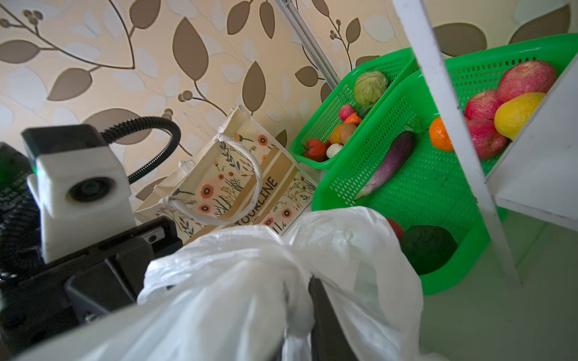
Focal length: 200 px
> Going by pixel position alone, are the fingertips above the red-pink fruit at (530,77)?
No.
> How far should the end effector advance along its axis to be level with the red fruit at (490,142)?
Estimated 21.0 centimetres.
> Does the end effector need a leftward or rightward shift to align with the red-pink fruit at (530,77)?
Right!
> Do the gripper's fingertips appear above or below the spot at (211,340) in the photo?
The gripper's fingertips appear above the spot at (211,340) in the photo.
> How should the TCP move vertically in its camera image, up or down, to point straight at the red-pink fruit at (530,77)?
Should be up.
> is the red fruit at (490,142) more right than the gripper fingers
yes
